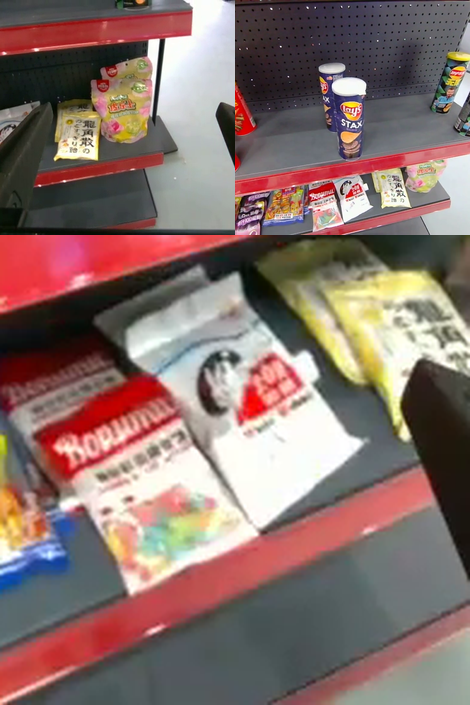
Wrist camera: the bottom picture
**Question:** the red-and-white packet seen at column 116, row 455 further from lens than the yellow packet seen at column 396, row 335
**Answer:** No.

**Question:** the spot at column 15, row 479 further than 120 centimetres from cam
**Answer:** No.

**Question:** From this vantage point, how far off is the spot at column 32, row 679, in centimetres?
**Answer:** Approx. 60.7 centimetres.

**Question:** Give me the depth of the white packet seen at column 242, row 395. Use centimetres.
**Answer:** Approx. 72.4 centimetres.

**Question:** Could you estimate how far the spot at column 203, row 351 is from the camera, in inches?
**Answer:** Approx. 28.9 inches.

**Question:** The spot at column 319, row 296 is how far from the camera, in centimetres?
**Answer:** Approx. 85.2 centimetres.

